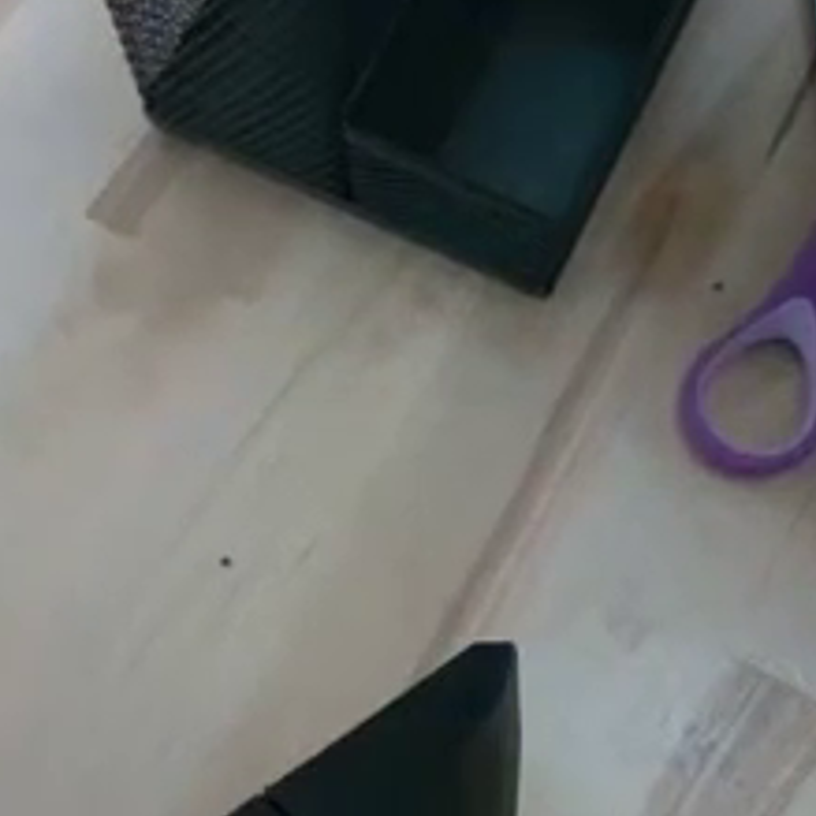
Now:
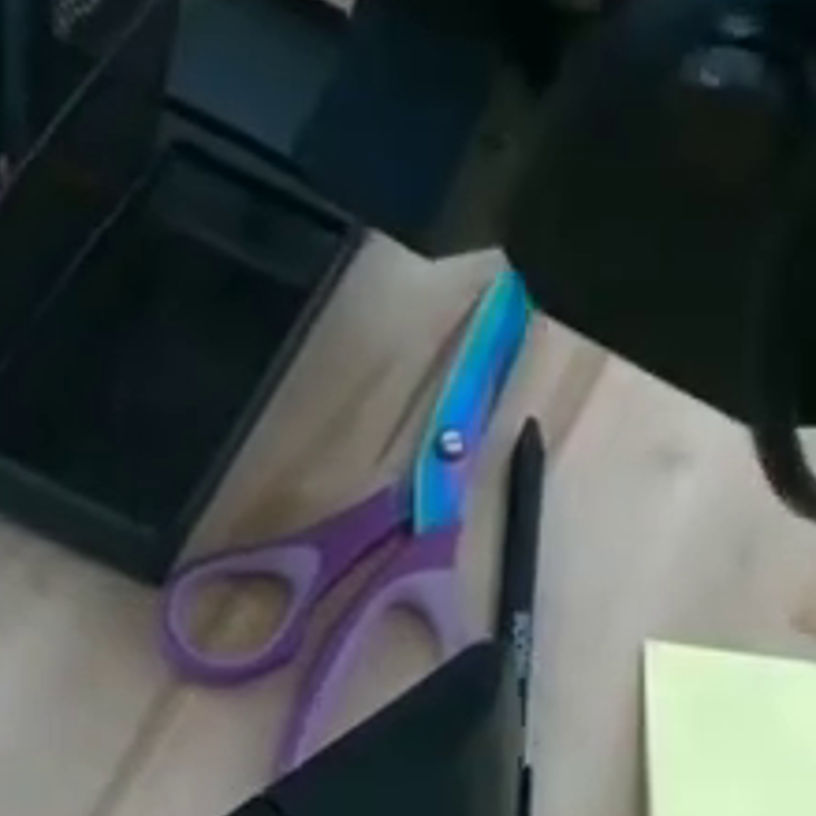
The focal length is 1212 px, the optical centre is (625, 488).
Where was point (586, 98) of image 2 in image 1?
moved
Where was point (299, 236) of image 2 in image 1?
out of view
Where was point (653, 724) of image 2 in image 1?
out of view
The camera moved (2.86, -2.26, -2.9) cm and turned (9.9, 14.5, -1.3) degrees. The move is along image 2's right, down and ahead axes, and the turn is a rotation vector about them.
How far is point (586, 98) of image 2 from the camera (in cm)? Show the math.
Same point in image 1: it moved, so can't triangulate
Depth by eye: about 14.0 cm
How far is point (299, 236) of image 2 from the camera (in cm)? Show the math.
Same point in image 1: out of view, so can't triangulate
Depth by eye: about 35.0 cm
